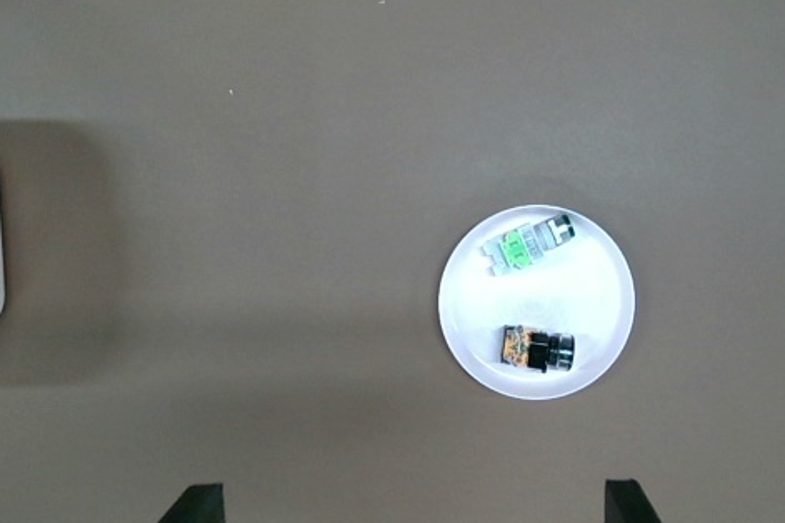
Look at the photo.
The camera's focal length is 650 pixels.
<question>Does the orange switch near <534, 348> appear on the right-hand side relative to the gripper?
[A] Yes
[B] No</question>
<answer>[A]</answer>
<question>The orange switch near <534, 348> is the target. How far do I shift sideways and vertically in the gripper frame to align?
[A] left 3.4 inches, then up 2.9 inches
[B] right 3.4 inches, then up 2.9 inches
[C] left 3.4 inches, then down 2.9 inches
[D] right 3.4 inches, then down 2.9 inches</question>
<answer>[D]</answer>
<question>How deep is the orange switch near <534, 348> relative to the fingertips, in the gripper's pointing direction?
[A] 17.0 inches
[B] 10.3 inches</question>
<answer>[A]</answer>
